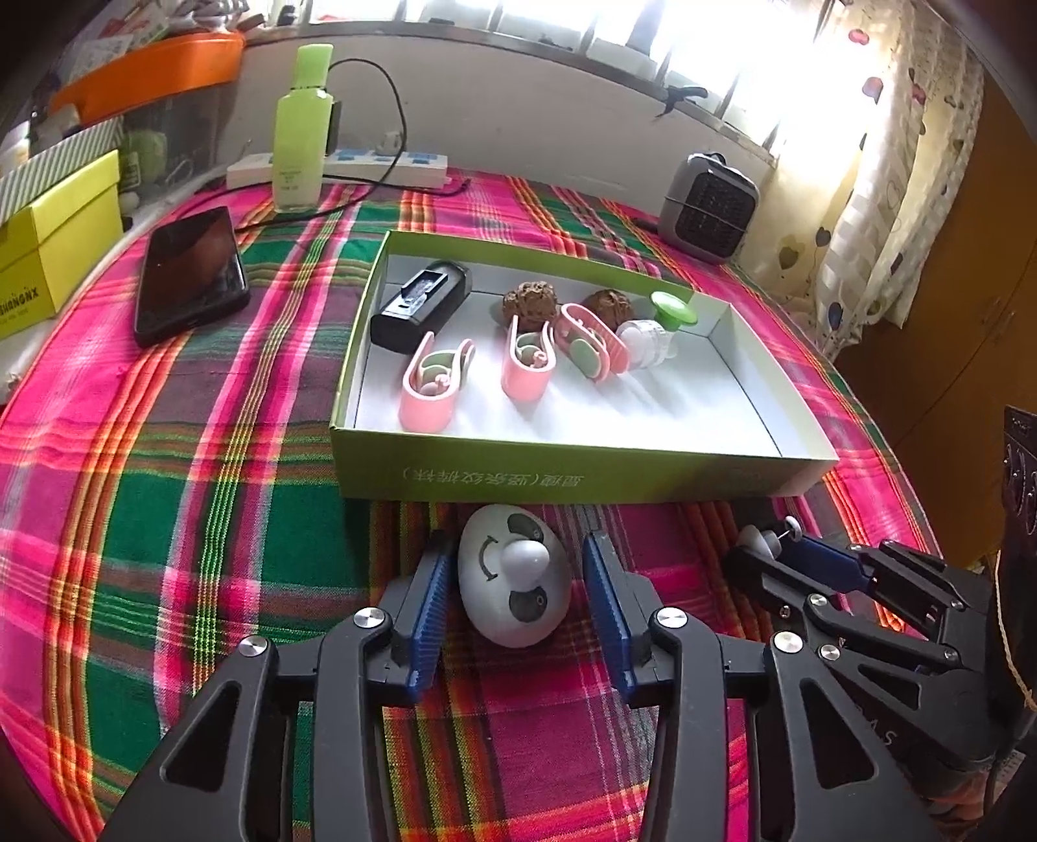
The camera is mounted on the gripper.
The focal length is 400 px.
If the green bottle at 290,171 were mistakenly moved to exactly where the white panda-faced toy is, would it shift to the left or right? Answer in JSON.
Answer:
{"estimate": "right"}
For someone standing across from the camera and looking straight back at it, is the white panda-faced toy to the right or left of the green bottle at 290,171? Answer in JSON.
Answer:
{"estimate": "left"}
